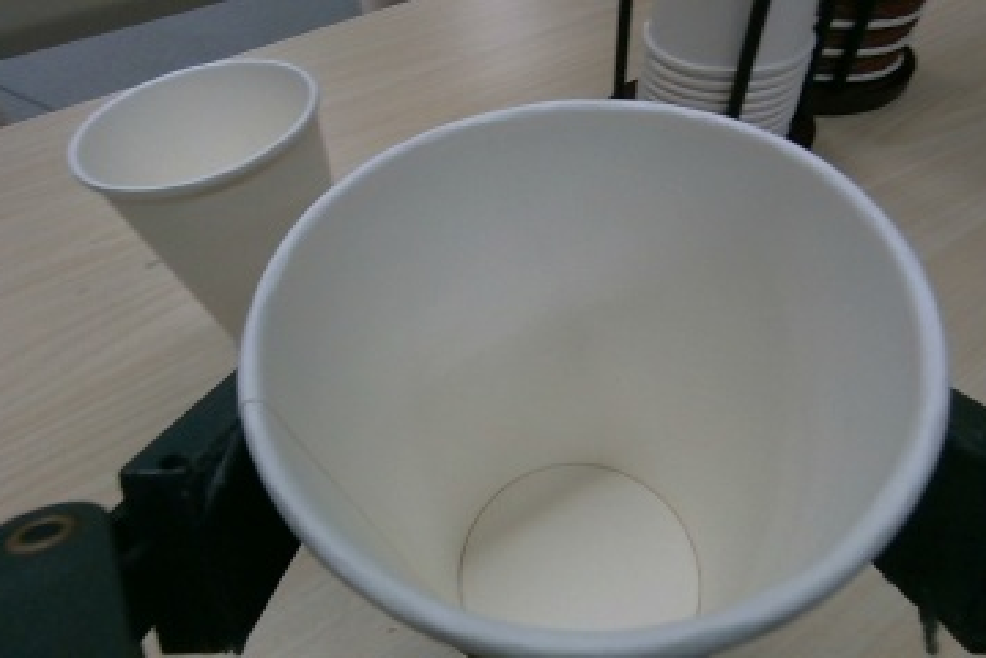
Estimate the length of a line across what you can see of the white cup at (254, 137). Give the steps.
Actual size: about 7.2 cm
Edge pixels: (148, 241), (313, 80)
Size in pixels = sqrt((313 - 148)^2 + (241 - 80)^2) = 231 px
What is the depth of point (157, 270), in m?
0.276
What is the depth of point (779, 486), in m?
0.092
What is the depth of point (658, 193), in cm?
9.6
